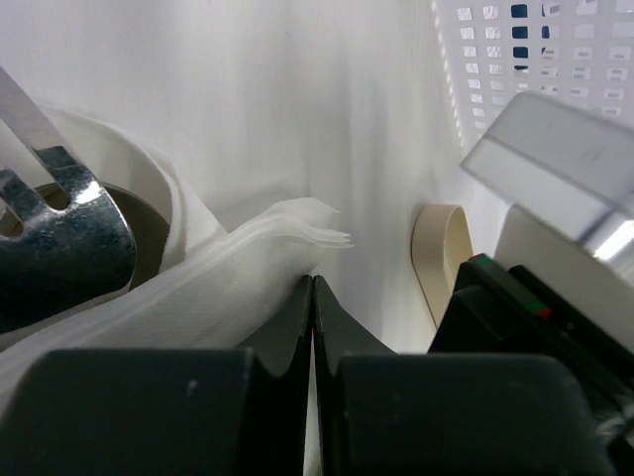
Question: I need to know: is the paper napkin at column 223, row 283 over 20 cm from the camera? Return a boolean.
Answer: false

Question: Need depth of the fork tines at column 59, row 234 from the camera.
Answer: Around 7 cm.

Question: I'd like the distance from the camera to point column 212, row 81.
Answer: 11 cm, roughly.

